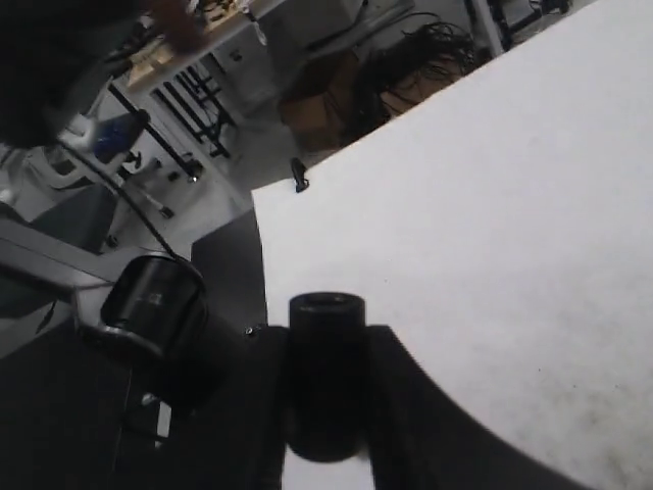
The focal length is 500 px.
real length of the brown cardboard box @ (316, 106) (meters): 0.4
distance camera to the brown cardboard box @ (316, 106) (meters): 2.1
